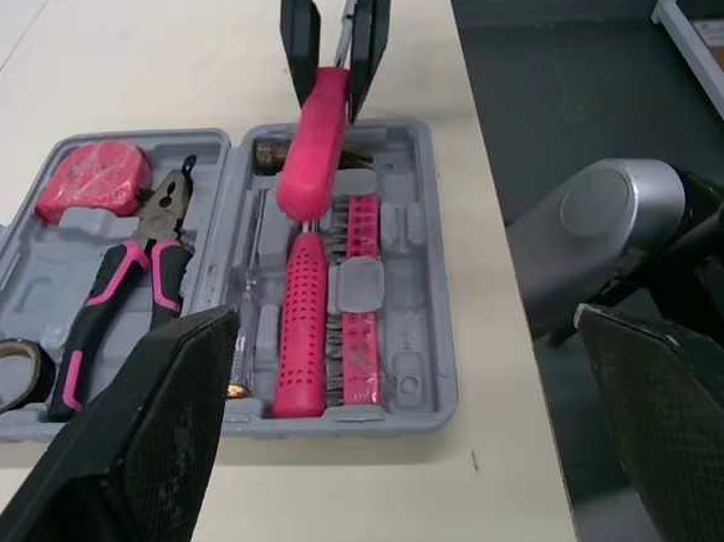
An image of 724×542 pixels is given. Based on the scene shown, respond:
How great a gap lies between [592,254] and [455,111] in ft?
0.484

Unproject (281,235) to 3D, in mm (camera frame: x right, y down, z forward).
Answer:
(-43, -19, 264)

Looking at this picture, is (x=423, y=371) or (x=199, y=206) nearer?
(x=423, y=371)

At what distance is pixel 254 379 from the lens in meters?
0.225

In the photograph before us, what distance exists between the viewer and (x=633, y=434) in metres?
0.081

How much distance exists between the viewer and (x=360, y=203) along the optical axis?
271 mm

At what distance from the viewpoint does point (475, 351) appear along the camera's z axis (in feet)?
0.768

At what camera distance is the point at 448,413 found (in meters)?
0.203

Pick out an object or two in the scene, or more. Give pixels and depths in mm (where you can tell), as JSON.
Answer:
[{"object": "thin screwdriver", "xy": [248, 335]}, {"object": "hammer", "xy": [302, 330], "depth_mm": 230}, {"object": "tool case", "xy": [404, 230], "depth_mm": 268}]

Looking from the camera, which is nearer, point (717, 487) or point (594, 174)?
point (717, 487)

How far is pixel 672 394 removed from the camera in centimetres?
7.1

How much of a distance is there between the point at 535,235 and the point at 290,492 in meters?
0.289

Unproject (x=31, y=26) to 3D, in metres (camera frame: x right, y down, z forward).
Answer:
(-0.301, -0.223, 0.447)

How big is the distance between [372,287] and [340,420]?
0.067 m

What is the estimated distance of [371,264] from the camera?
247 mm

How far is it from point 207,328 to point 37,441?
0.194 meters

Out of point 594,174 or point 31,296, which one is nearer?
point 31,296

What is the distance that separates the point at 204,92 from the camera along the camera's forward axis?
366 millimetres
